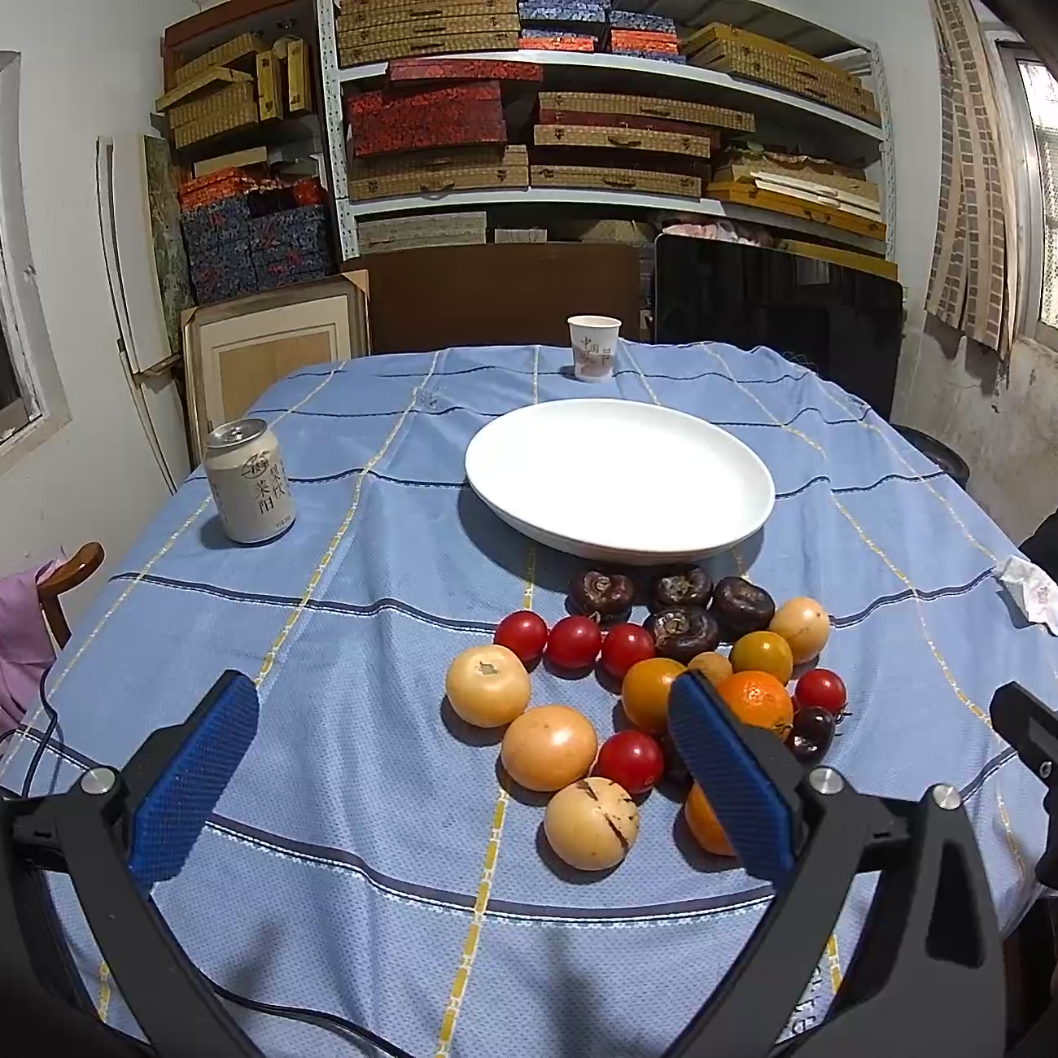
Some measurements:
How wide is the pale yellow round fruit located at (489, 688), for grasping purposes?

0.041 m

